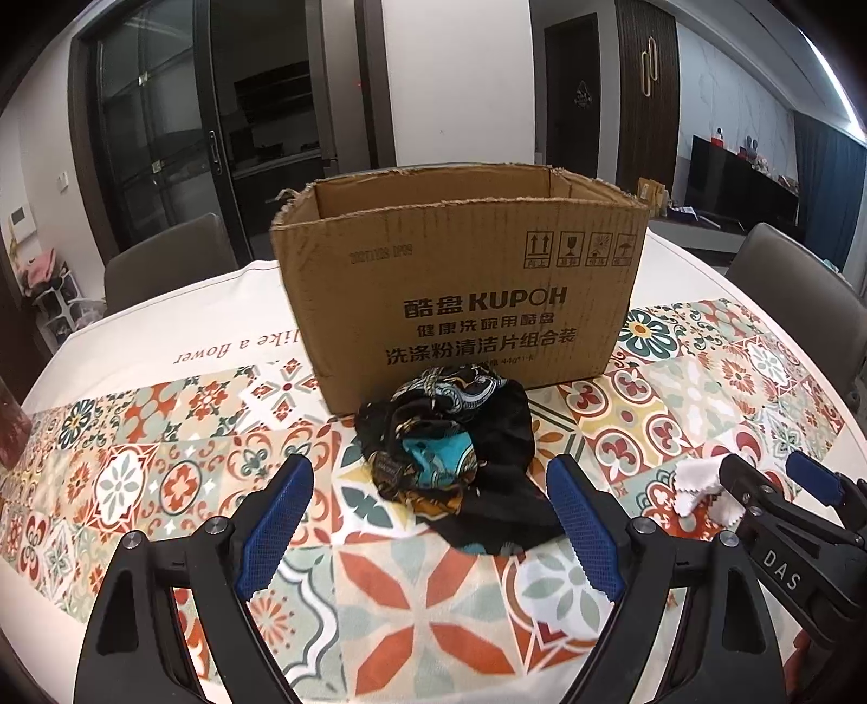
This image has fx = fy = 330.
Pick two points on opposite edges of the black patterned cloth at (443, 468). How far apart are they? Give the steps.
Real span ≈ 10.0 cm
Endpoints: (377, 486), (534, 444)
Span in the image = √((534 − 377)² + (486 − 444)²) = 163 px
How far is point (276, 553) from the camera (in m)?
0.08
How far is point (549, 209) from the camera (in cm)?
15.8
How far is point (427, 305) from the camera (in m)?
0.19
